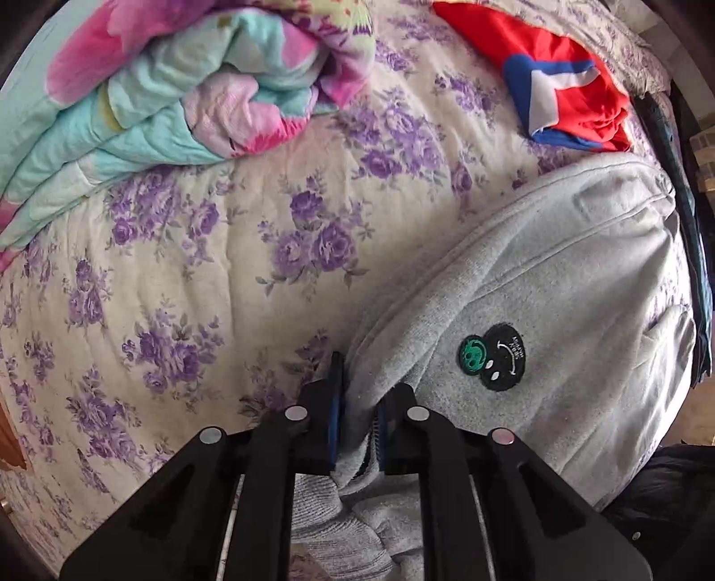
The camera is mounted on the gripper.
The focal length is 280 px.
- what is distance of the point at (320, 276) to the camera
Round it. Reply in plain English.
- The z-distance from the camera to the point at (320, 276) is 0.13 metres.
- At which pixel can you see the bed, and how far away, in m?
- (201, 250), 0.13 metres
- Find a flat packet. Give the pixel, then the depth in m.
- I don't see any flat packet in this image.
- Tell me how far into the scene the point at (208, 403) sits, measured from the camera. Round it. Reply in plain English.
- The depth of the point at (208, 403) is 0.12 metres.
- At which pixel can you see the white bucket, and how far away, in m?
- I can't tell, because I don't see any white bucket.
